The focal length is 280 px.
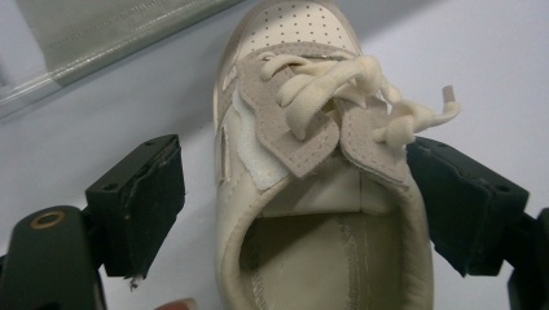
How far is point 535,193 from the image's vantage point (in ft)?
0.481

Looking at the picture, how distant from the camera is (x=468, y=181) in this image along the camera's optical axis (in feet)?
0.232

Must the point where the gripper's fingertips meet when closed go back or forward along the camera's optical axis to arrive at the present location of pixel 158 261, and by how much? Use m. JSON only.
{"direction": "forward", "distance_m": 0.019}

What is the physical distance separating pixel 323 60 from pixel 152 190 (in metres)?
0.065

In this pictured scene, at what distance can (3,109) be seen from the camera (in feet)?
0.455

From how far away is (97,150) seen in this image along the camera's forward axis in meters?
0.140

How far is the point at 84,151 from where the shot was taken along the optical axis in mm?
140

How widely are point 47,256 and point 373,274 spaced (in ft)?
0.312

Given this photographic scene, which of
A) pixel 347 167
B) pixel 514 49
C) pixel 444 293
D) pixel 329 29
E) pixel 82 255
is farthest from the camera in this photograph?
pixel 514 49

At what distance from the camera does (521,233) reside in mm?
64

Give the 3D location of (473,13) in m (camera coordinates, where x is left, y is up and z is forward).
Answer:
(-0.128, 0.092, 0.180)

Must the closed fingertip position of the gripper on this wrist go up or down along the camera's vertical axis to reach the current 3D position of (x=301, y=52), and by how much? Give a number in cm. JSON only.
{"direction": "up", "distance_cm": 2.8}

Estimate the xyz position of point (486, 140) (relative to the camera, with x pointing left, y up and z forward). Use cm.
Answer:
(-11.7, 0.8, 15.4)

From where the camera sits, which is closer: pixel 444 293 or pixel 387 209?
pixel 387 209

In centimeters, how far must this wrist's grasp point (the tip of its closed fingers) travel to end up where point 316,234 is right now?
4.2

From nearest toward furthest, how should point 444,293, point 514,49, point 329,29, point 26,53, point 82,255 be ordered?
point 82,255, point 329,29, point 444,293, point 26,53, point 514,49

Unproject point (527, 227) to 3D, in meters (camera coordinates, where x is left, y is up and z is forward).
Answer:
(-0.059, -0.017, 0.065)

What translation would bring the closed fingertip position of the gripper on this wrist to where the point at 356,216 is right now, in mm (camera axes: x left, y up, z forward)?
(-27, -28, 1)

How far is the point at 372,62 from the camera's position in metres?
0.074

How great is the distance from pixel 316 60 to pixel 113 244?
77mm

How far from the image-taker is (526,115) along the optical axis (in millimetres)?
160

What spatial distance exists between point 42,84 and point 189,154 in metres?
0.083

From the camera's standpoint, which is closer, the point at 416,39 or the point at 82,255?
the point at 82,255

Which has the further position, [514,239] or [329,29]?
[329,29]

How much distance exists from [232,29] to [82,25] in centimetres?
8.5

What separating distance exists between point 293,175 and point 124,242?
4.5 centimetres

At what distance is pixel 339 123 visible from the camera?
0.080 meters
